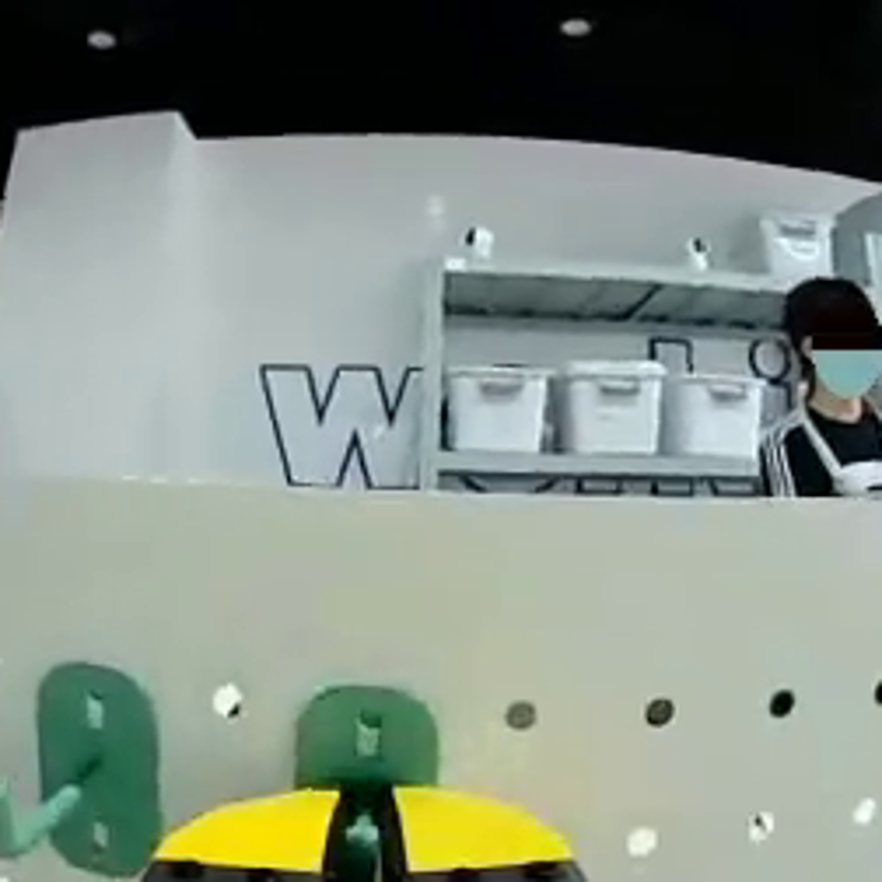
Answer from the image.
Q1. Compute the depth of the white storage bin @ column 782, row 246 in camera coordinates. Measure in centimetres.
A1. approx. 205.1 cm

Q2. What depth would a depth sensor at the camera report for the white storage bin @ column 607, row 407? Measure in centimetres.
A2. approx. 200.7 cm

